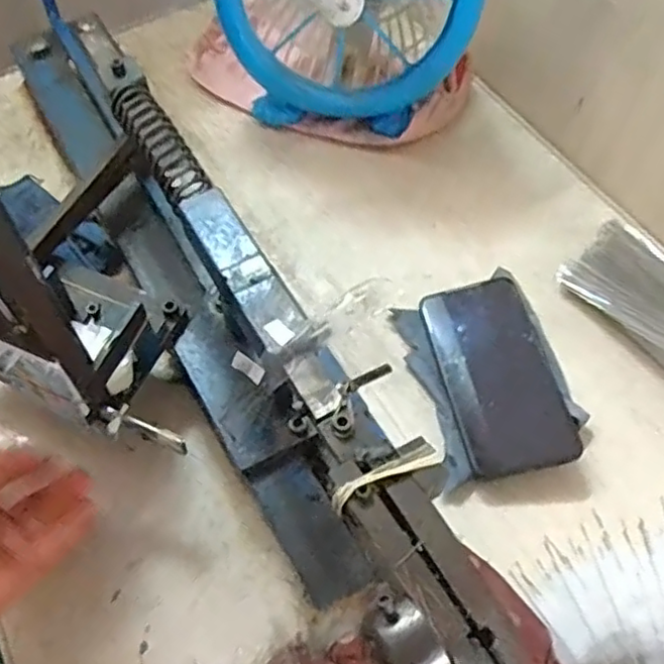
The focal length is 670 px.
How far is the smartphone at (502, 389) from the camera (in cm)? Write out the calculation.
Opposite edges: (474, 283), (537, 470)
Real size across the view ≈ 15.0 cm
Apparent size = √((537 − 474)² + (470 − 283)²) = 197 px
Distance = focal length × real size / apparent size = 670 × 15.0 / 197 = 51.0 cm
